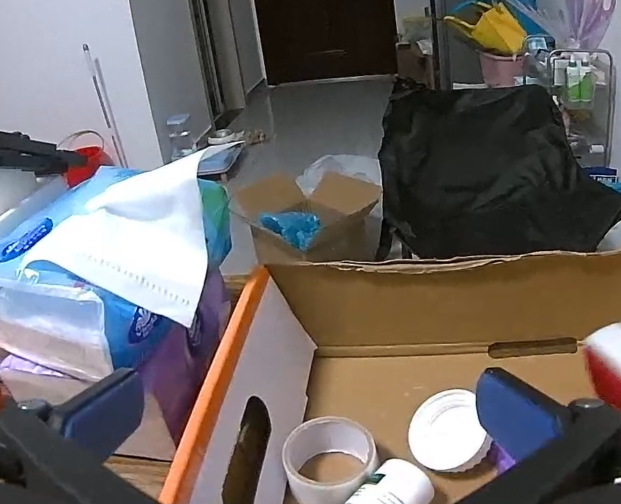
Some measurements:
Is the spot at pixel column 22, row 38 more remote from the camera than the spot at pixel column 69, row 156?
A: No B: Yes
Answer:
B
Is the spot at pixel column 378, row 58 more remote from the camera than the spot at pixel column 134, row 441?
A: No B: Yes
Answer:
B
Is the spot at pixel column 475, row 74 more remote from the camera than the spot at pixel column 501, row 1?
A: Yes B: No
Answer:
A
How far is the spot at pixel column 102, row 35 from where the picture was taken?
A: 2.27 meters B: 1.08 meters
Answer:
A
Please determine how far apart the spot at pixel column 22, row 38 and the spot at pixel column 475, row 74 are.
A: 2.40 meters B: 4.59 meters
Answer:
A
